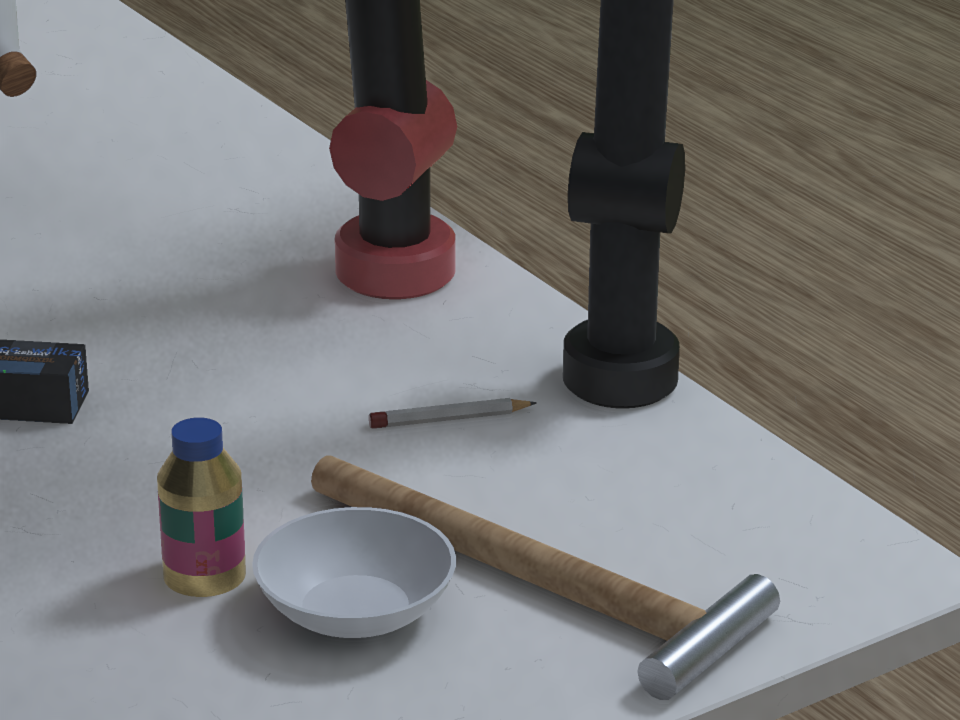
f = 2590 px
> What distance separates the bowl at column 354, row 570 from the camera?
5.2 ft
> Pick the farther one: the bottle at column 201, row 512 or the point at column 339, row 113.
the point at column 339, row 113
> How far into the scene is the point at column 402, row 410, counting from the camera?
5.7 ft
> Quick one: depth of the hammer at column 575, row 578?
5.1 ft
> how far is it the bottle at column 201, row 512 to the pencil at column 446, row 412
0.9 ft
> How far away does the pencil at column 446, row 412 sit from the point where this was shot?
5.7 ft
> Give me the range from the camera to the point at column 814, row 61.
13.5 ft
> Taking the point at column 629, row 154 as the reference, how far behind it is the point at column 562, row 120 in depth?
7.3 ft
